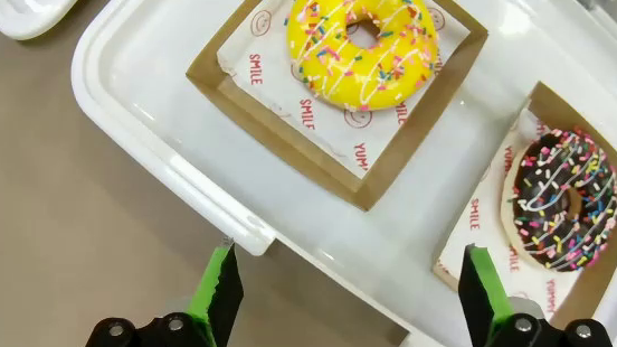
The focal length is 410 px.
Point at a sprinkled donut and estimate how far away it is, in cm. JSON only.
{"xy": [357, 78], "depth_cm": 22.4}
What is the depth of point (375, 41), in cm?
24.8
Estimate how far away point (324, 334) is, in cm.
23.5
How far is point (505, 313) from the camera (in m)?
0.10
